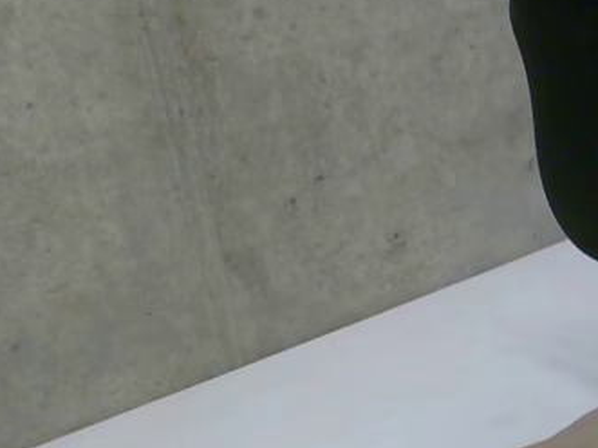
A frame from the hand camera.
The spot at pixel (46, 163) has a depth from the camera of 642 mm.
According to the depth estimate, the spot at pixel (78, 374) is 687 mm from the camera.
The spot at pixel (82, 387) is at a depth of 691 mm.
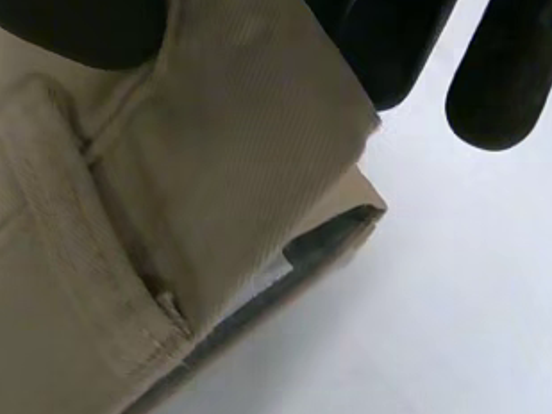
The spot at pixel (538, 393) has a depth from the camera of 305 mm.
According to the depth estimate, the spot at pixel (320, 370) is 263 mm from the camera.
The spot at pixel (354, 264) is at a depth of 296 mm.
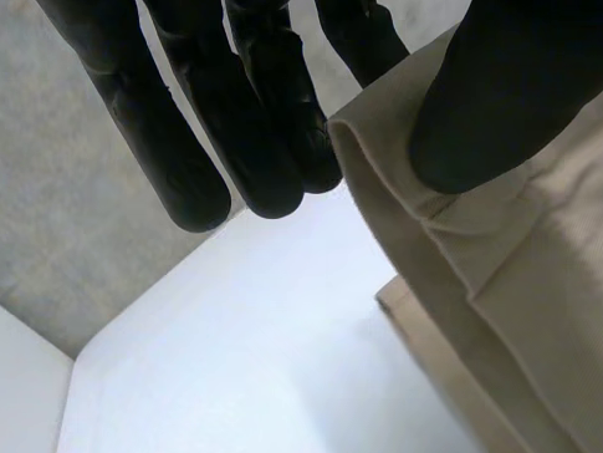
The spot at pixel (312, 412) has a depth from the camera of 359 mm.
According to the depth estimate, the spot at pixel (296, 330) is 450 mm from the camera.
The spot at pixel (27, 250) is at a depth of 723 mm.
